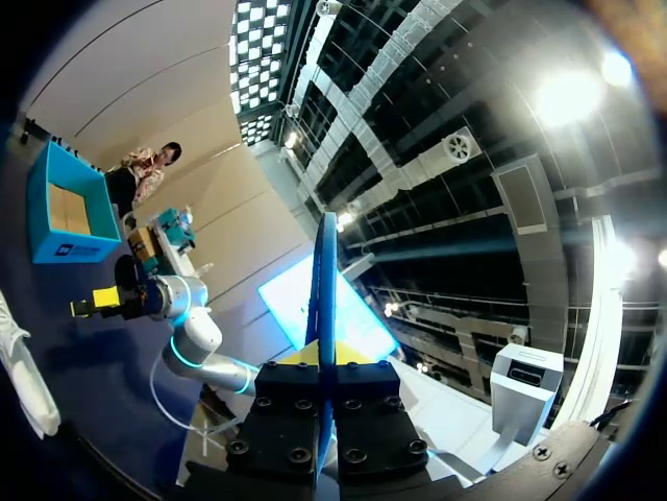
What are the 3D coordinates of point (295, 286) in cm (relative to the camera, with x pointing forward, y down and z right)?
(175.0, 24.6, -28.9)

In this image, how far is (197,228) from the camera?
2067 millimetres

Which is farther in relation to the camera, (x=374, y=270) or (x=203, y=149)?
(x=374, y=270)

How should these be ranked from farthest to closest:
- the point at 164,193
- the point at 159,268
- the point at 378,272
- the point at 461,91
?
the point at 378,272 > the point at 461,91 > the point at 164,193 > the point at 159,268

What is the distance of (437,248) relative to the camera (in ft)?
15.222

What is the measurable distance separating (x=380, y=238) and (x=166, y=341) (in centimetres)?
594.6

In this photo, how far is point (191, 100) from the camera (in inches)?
57.37

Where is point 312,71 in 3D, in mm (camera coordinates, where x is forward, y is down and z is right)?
(3961, -4481, -467)

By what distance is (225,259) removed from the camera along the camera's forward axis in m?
2.081

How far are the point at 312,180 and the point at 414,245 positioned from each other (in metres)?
3.916

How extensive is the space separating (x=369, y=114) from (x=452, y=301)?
4.824 metres

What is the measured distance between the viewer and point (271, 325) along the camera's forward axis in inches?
80.21

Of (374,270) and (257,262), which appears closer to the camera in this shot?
(257,262)

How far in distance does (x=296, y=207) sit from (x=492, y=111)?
20.999 feet

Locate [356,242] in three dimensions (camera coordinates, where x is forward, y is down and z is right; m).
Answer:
(7.102, -0.429, 0.829)

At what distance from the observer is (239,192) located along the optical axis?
227.0cm

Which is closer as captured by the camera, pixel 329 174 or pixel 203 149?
pixel 203 149

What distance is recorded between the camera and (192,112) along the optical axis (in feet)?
5.204

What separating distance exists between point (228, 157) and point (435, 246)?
4504 mm

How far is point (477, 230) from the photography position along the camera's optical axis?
11.749ft

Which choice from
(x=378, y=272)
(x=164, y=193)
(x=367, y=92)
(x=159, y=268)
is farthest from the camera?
(x=378, y=272)

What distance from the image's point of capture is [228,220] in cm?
217.3

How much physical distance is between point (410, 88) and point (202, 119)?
3.397 m
